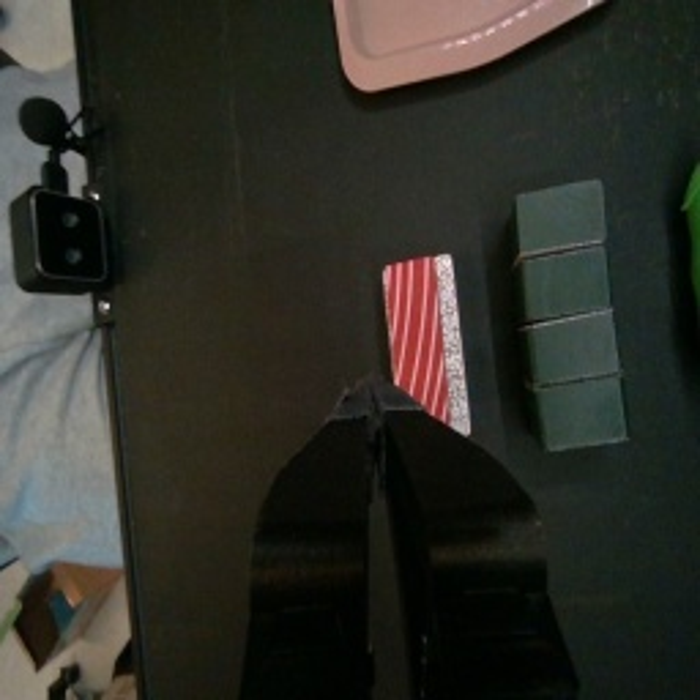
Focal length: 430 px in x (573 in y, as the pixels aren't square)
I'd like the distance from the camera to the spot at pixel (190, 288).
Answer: 27.3 cm
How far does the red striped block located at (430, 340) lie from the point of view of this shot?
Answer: 21.6 cm
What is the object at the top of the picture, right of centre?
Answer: It looks like part of a pink tray or plate with a raised rim.
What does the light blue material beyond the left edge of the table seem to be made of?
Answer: Some kind of fabric.
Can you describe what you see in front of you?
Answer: My black gripper is pointing over a dark tabletop, with its tips next to a small piece that has red and white stripes and a speckled side. Nearby are a row of dark green blocks, part of a pink dish and the edge of something bright green. Along the left edge there is a small black device with two round lenses or openings, with light blue fabric and some clutter beyond the table.
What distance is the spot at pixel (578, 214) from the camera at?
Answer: 18.9 cm
